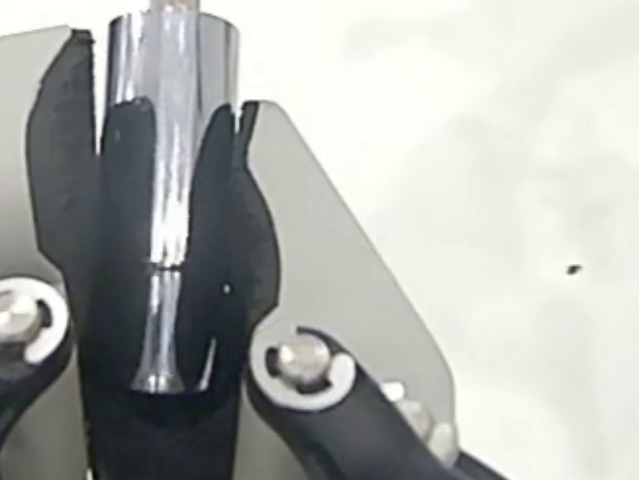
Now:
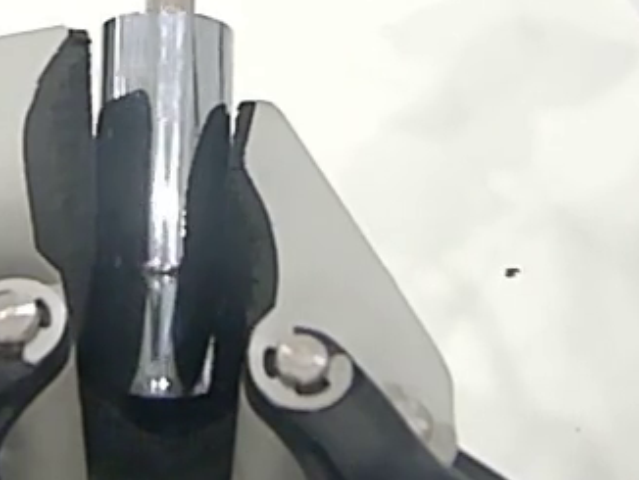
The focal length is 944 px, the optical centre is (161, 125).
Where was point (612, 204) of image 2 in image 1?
out of view
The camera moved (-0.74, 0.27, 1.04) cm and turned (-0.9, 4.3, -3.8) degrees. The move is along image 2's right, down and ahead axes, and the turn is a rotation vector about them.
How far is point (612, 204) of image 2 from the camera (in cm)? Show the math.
Same point in image 1: out of view, so can't triangulate
Estimated depth: about 39.5 cm
